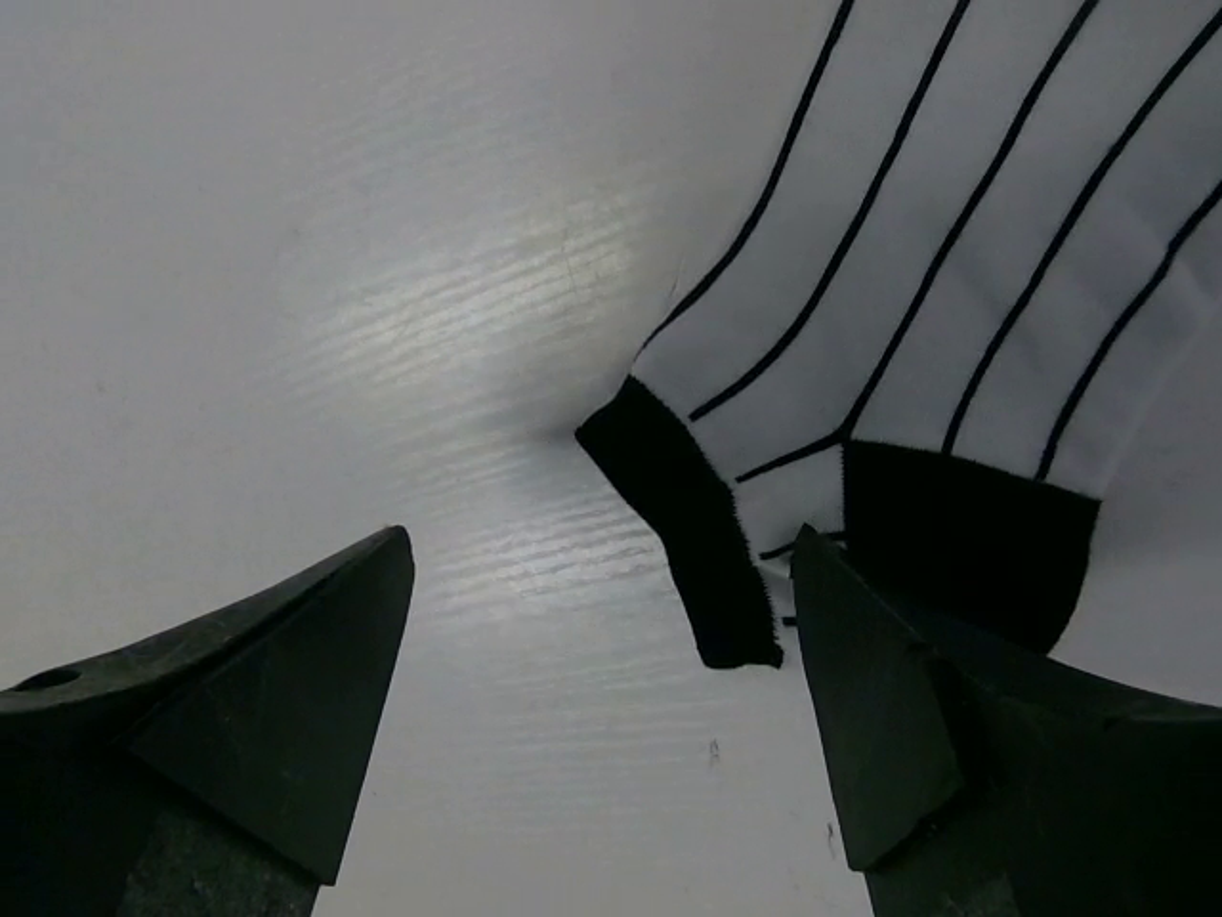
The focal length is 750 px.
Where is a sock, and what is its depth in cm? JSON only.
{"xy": [923, 354], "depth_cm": 13.8}
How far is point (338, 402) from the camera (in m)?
0.178
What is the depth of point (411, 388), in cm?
17.2
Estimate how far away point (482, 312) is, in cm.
16.0
